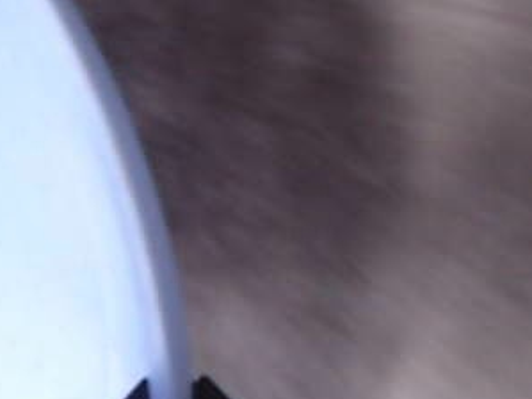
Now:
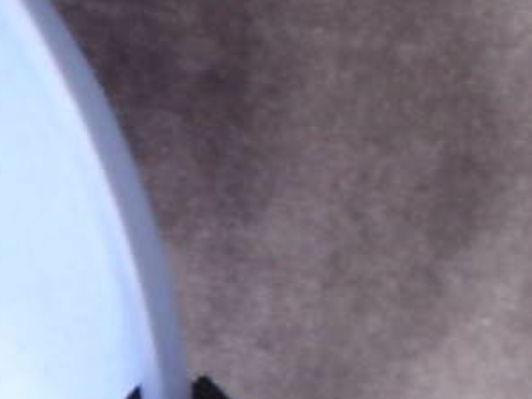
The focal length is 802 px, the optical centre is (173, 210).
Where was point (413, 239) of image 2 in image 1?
out of view
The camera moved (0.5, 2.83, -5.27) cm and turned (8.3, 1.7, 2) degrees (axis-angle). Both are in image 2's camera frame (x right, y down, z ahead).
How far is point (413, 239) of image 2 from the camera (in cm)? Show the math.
Same point in image 1: out of view, so can't triangulate
Depth by eye: about 18.4 cm
